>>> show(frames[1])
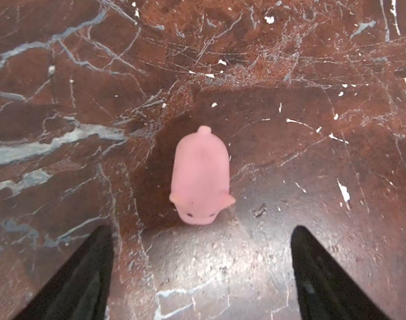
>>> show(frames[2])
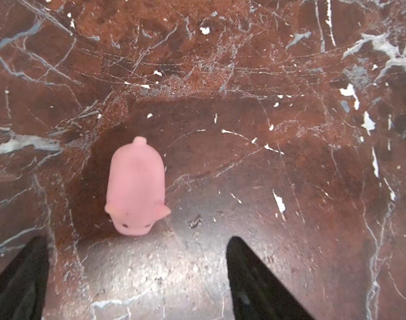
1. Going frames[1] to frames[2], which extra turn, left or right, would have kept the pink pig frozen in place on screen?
left
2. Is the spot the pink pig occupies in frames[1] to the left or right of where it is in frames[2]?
right
